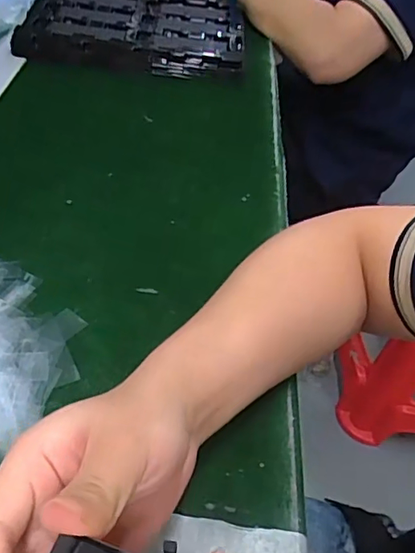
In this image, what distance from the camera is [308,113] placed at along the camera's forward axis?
85.8cm

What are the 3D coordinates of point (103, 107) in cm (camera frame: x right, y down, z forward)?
(-11.9, -18.6, 59.8)

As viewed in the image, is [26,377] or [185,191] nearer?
[26,377]

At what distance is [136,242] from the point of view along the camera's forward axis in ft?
1.408

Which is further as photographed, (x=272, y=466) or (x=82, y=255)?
(x=82, y=255)

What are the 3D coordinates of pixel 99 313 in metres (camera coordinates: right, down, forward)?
(-0.077, 0.027, 0.363)

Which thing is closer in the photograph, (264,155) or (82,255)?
(82,255)

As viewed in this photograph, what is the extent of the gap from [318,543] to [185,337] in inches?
12.62

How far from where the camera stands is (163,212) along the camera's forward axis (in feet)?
1.505

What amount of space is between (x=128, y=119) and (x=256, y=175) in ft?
0.522

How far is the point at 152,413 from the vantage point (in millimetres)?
210

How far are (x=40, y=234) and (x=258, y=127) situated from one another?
0.902ft

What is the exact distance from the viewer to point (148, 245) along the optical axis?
1.407 feet

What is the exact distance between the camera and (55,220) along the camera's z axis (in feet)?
1.424

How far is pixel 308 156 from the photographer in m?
0.928

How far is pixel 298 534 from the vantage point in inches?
10.80

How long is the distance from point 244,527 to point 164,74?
0.515 meters

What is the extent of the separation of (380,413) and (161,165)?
0.843m

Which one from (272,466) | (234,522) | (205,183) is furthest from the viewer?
(205,183)

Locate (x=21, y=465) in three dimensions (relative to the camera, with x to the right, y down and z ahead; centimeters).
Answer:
(-6.5, 6.6, 17.5)

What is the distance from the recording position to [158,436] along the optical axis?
7.88 inches

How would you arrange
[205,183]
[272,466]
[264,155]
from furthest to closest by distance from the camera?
[264,155], [205,183], [272,466]

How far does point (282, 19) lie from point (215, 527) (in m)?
0.629
